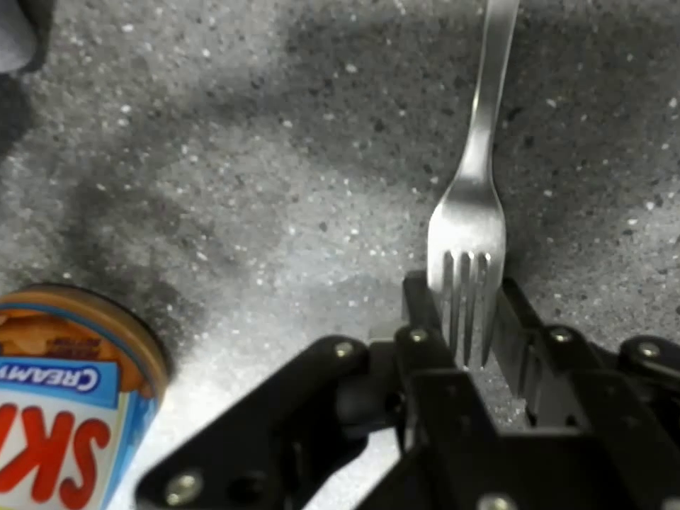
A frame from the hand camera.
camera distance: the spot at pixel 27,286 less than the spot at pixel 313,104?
no
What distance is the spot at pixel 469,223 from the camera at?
around 15.5 cm
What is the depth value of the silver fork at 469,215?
around 15.4 cm
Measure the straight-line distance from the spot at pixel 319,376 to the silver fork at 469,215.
around 7.3 cm
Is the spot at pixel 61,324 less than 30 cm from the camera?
yes
